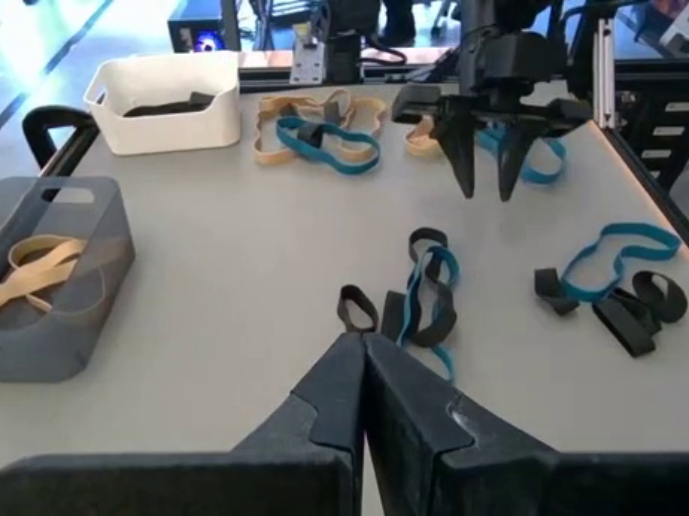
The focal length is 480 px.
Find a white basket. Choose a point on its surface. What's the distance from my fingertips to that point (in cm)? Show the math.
Where the fingertips would meet: pixel (360, 357), depth ≈ 11.0 cm
White basket: pixel (140, 81), depth ≈ 72.0 cm
Ahead = object depth − fingertip depth = 72.0 − 11.0 = 61.0 cm
Right of the fingertips ≈ -27.2 cm
Down from the fingertips ≈ -30.7 cm
Distance = √(ahead² + right² + down²) = √(61.0² + (-27.2)² + (-30.7)²) = 73.5 cm
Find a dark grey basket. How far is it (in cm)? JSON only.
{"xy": [21, 345], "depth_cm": 36.3}
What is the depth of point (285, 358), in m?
0.41
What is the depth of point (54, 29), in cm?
346.6
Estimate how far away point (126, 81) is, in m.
0.71
